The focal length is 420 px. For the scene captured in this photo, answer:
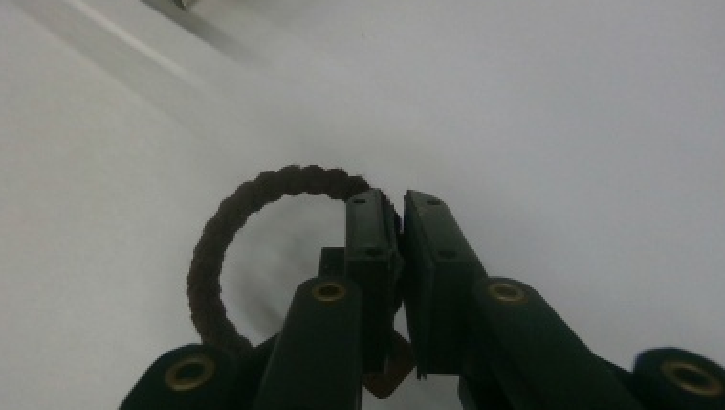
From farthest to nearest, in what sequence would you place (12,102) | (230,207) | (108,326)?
(12,102) → (108,326) → (230,207)

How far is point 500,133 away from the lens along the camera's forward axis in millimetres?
176

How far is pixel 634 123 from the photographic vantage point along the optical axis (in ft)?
0.606

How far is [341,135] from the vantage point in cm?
16.8

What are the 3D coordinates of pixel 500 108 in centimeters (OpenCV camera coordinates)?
(6.0, -4.2, 18.2)

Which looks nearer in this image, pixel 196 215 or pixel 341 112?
pixel 196 215

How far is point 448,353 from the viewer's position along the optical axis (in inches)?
3.01

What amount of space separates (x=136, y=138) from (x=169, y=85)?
0.028 m

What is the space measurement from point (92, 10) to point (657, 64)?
10.42 inches

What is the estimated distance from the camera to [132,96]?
167mm

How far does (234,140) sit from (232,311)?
0.218ft

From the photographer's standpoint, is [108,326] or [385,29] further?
[385,29]

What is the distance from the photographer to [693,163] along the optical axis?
0.179m

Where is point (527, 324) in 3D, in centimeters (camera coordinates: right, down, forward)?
(2.5, 1.8, 6.3)

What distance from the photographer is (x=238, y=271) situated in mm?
142

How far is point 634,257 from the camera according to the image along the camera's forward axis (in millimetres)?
158

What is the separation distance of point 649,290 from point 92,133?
218 mm

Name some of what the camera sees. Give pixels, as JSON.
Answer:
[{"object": "dark braided cord ring", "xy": [236, 253]}]
